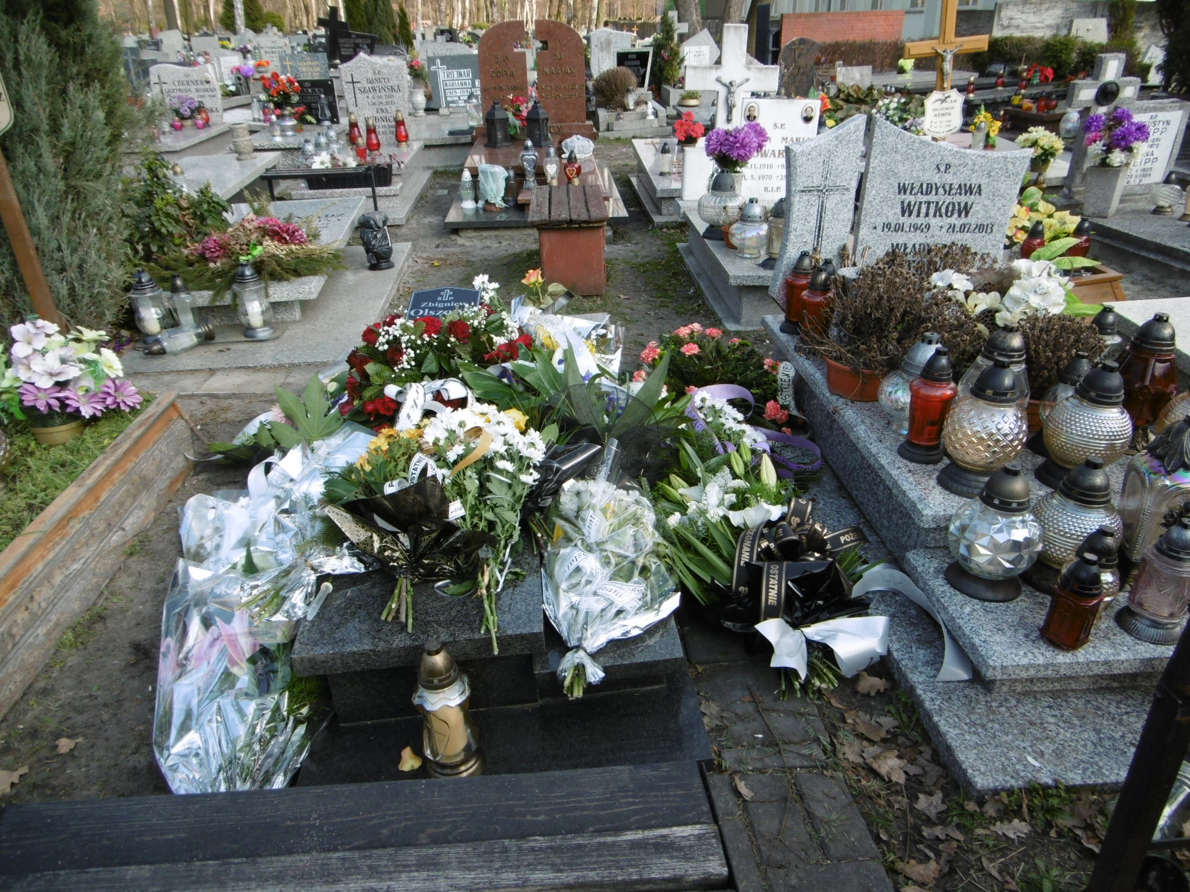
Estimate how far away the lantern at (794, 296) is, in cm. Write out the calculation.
Edges: (805, 251), (786, 333)
True size ≈ 32.1 cm
Size in the image = √((805 - 786)² + (333 - 251)²) = 84 px
Focal length ≈ 820 px
Distance = focal length × true size / size in the image = 820 × 32.1 / 84 = 313.4 cm
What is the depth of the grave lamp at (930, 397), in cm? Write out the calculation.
Edges: (942, 345), (917, 463)
True size ≈ 33.1 cm
Size in the image = √((942 - 917)² + (463 - 345)²) = 121 px
Distance = focal length × true size / size in the image = 820 × 33.1 / 121 = 224.3 cm
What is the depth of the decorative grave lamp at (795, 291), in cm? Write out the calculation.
Edges: (805, 251), (786, 333)
True size ≈ 32.0 cm
Size in the image = √((805 - 786)² + (333 - 251)²) = 84 px
Distance = focal length × true size / size in the image = 820 × 32.0 / 84 = 312.4 cm
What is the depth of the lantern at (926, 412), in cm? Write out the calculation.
Edges: (941, 345), (916, 463)
True size ≈ 33.1 cm
Size in the image = √((941 - 916)² + (463 - 345)²) = 121 px
Distance = focal length × true size / size in the image = 820 × 33.1 / 121 = 224.3 cm
